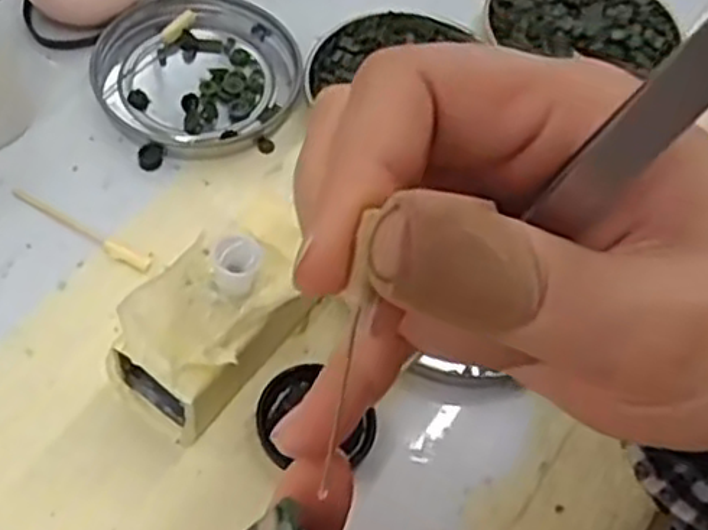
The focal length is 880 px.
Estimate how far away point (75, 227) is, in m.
0.308
